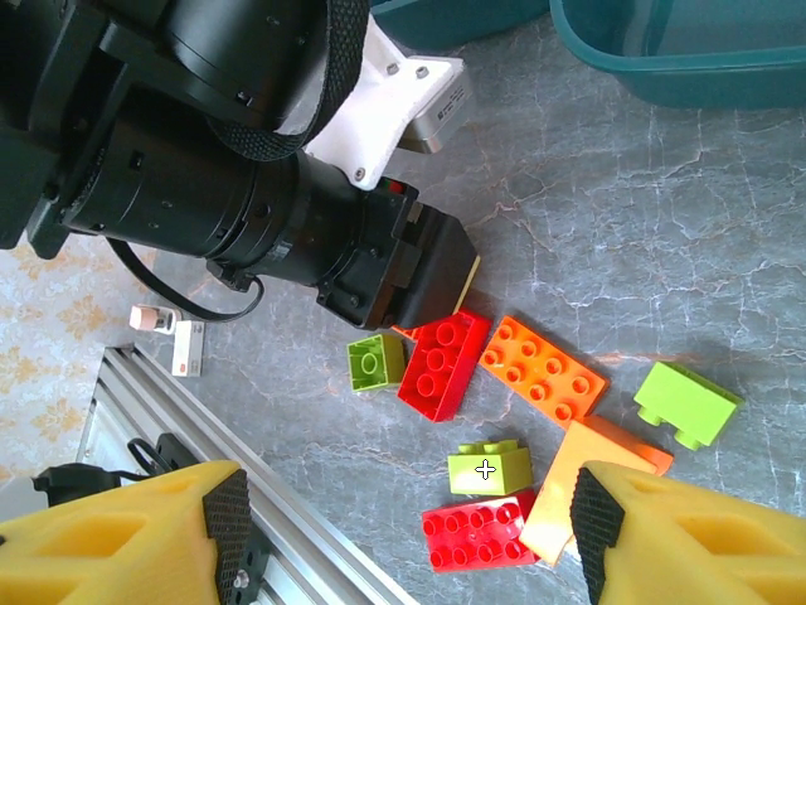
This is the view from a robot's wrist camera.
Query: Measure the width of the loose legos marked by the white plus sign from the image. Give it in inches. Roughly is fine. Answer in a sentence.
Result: It's about 1 inch across.
